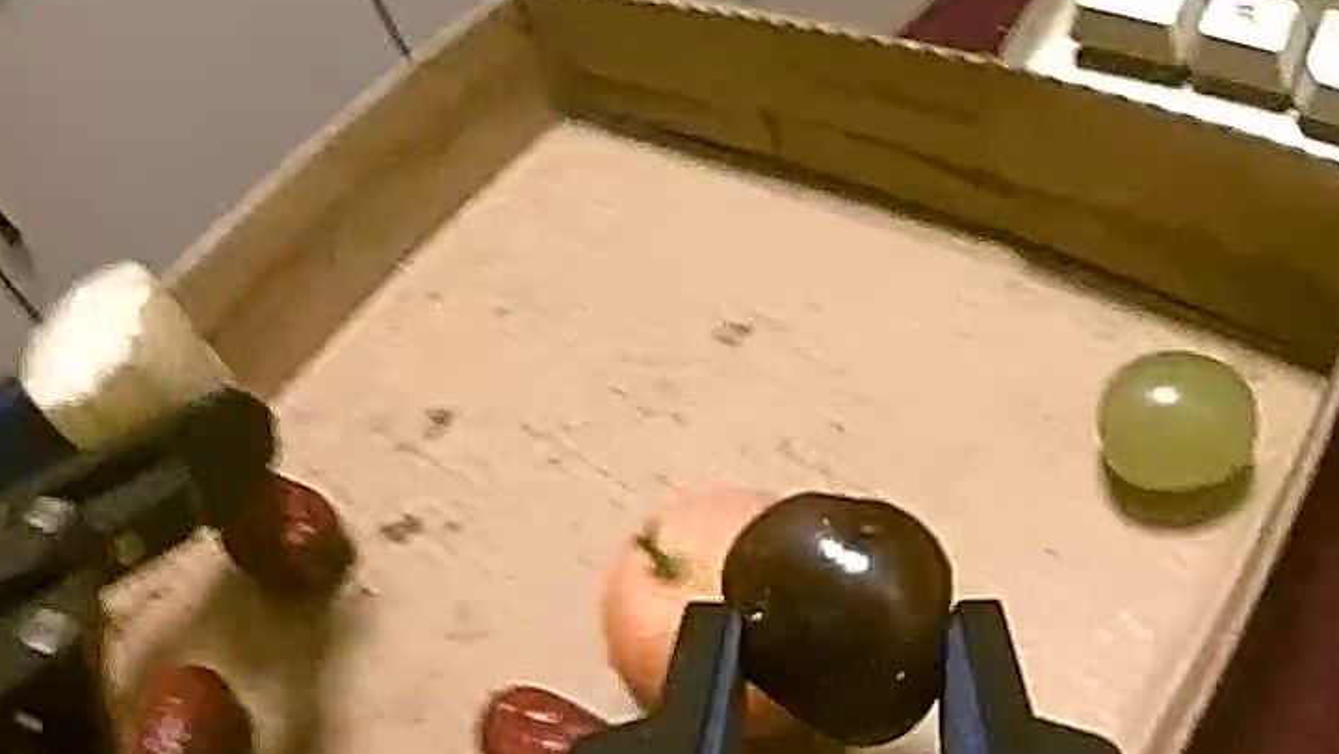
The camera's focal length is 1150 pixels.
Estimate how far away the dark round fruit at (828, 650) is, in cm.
11.9
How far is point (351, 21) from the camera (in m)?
0.85
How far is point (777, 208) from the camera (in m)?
0.24
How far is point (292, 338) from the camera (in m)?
0.23
